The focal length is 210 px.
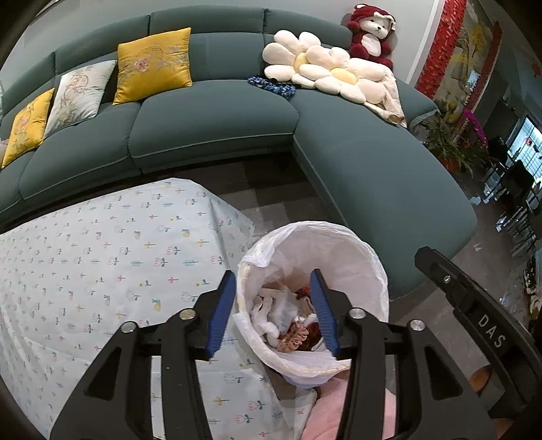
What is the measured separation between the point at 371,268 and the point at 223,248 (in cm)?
26.8

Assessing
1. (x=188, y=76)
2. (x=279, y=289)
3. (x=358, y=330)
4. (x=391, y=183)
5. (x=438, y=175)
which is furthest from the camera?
(x=188, y=76)

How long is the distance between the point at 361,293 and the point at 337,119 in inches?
28.41

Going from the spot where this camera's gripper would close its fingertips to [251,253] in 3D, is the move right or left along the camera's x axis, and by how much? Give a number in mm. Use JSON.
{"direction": "left", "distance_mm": 30}

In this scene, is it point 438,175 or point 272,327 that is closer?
point 272,327

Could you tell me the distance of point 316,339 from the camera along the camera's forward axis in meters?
0.394

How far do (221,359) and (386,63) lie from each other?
6.340 feet

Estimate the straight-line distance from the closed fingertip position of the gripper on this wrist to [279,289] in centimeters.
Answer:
33.7

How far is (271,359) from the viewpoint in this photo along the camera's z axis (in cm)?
22.2

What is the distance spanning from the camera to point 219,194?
0.993m

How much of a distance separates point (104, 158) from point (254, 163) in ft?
2.610

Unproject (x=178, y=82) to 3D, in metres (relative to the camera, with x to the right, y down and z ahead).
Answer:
(-0.460, -0.674, 0.786)

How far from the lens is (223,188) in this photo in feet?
3.335

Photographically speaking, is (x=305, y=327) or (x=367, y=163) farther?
(x=367, y=163)

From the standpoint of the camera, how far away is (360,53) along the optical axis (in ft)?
3.523

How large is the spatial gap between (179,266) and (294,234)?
19.9cm

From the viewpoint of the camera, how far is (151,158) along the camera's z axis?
2.243 ft

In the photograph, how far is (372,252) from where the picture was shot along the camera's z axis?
343 millimetres

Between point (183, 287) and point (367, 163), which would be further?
point (367, 163)

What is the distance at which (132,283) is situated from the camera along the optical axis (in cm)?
27.6

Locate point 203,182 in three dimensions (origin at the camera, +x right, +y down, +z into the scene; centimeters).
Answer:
(-34.9, -19.1, 101.9)

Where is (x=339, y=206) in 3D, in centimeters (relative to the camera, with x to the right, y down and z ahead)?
(21.2, -4.3, 63.1)

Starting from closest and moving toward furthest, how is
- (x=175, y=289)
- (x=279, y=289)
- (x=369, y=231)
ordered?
(x=175, y=289), (x=279, y=289), (x=369, y=231)

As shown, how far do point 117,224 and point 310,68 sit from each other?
1.236 m

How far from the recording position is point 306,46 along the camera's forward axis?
0.961 meters

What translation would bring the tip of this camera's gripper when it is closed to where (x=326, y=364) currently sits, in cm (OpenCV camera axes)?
(7.5, 16.2, 9.7)

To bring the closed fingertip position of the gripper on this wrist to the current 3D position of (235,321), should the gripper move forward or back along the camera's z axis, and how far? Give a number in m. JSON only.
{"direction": "forward", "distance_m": 0.121}
